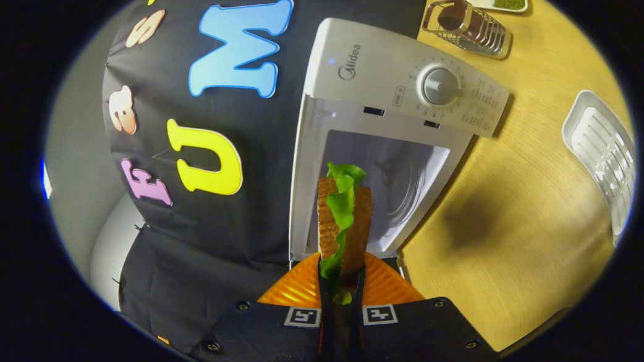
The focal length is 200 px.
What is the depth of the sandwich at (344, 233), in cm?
12.4
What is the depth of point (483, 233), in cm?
21.4
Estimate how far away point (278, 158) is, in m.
0.590
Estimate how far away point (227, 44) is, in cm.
37.7
